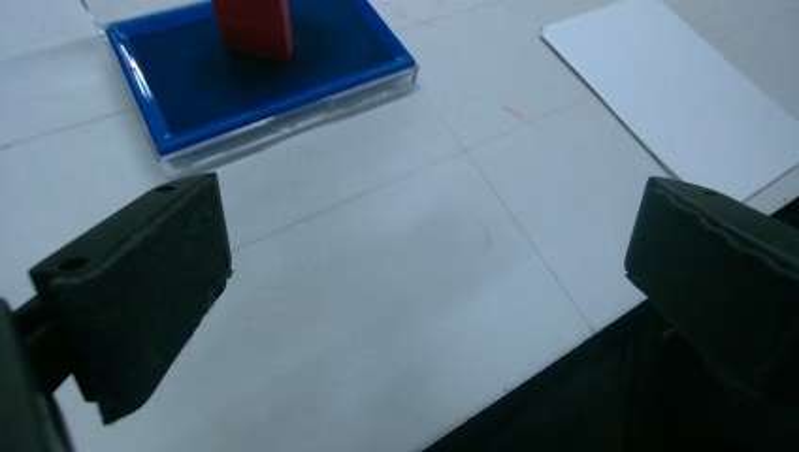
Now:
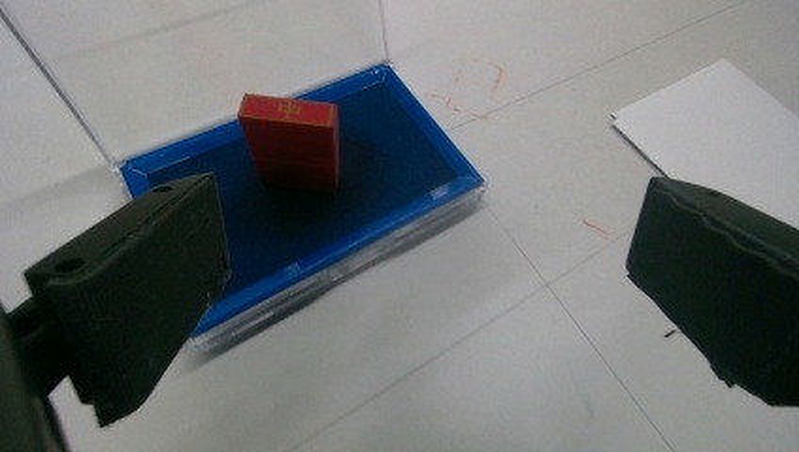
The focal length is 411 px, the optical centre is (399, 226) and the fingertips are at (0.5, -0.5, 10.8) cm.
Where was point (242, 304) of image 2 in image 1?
[201, 134]
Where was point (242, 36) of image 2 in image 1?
out of view
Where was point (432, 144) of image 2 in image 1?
[375, 31]
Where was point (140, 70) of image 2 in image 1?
out of view
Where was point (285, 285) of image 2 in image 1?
[240, 125]
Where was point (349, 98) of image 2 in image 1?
out of view
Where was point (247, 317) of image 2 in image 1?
[207, 152]
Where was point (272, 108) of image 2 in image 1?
out of view
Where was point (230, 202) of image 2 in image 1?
[199, 63]
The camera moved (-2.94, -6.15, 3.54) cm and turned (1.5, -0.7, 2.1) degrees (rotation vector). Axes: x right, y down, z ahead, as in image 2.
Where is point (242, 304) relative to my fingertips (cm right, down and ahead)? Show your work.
Match in image 1: (201, 134)
Lens distortion: small
Corrected for the turn = (201, 134) rotated by (-1.5, 0.7, -2.1) degrees = (205, 153)
Disparity in y = 153 - 304 = -151 px
Pixels from centre = 153 - 226 = -73 px
Depth = (focal length * move down - pixels from centre * move ahead) / disparity = (411 * (-6.15) - (-73) * 3.54) / (-151) = (-2527.65 - (-258.42)) / (-151) = -2269.23 / (-151) = 15.0 cm
Right of the camera = (x - centre x) * depth / focal length = (242 - 399) * 15.0 / 411 = -5.7 cm
Down from the camera = (y - centre y) * depth / focal length = (304 - 226) * 15.0 / 411 = 2.8 cm
Offset = (right, down, depth) - fingertips = (-5.7, 2.8, 15.0) - (0.5, -0.5, 10.8) = (-6.2, 3.3, 4.2) cm
Is that point where the fingertips would close? no
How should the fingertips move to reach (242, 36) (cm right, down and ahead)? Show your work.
Match in image 1: out of view, so can't triangulate
Depth by eye: about 23.3 cm
Right of the camera: about -9.0 cm
Down from the camera: about -10.9 cm
Offset = (right, down, depth) - fingertips = (-9.0, -10.9, 23.3) - (0.5, -0.5, 10.8) = (-9.5, -10.4, 12.5) cm
Is that point where the fingertips would close? no
